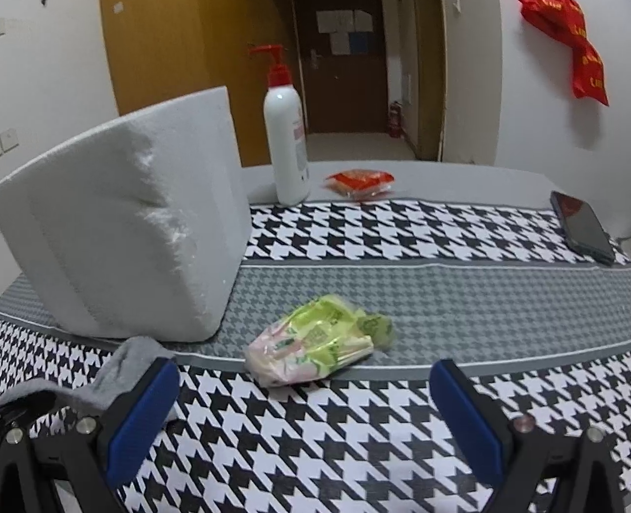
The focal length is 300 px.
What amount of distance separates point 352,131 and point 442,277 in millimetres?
3796

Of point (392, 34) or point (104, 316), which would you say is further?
point (392, 34)

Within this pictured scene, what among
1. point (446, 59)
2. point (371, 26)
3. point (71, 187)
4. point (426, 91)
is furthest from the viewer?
point (371, 26)

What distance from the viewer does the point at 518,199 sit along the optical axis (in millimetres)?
361

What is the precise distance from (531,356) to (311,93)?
3.87 meters

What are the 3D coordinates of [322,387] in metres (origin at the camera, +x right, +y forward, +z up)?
(0.005, 0.174, -0.081)

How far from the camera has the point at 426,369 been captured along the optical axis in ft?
0.58

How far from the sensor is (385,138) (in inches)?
133.40

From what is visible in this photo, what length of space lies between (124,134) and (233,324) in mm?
158

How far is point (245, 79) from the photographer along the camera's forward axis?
5.178 feet

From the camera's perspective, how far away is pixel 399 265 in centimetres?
26.6

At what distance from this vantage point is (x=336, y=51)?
3039 mm

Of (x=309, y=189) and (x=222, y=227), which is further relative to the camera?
(x=309, y=189)

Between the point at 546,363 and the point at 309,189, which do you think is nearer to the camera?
the point at 546,363

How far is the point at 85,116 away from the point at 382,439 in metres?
1.64

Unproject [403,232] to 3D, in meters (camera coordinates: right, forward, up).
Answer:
(0.092, 0.308, 0.026)

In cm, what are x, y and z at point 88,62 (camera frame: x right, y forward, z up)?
(-110.1, 93.6, 99.2)

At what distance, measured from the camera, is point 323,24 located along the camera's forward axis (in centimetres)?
283.7

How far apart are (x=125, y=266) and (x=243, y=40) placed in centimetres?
191.0

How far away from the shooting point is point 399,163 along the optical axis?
0.47 m

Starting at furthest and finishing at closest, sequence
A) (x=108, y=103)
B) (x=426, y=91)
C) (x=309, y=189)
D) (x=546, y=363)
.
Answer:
(x=426, y=91)
(x=108, y=103)
(x=309, y=189)
(x=546, y=363)

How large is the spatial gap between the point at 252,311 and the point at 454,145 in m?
1.87

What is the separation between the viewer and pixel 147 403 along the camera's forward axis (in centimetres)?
7.7
